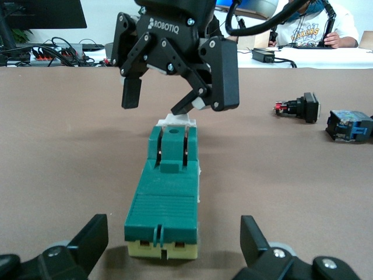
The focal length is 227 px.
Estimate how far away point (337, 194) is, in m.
0.197
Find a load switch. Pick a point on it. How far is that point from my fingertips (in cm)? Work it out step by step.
Where the fingertips would meet: at (174, 228), depth ~ 16.4 cm
Load switch: at (165, 197), depth ~ 14.9 cm
Ahead = object depth - fingertip depth = 14.9 - 16.4 = -1.5 cm
Right of the fingertips ~ -0.4 cm
Down from the fingertips ~ -2.6 cm
Total distance = sqrt(ahead**2 + right**2 + down**2) = sqrt((-1.5)**2 + (-0.4)**2 + (-2.6)**2) = 3.0 cm
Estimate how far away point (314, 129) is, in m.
0.314
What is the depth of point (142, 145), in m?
0.270
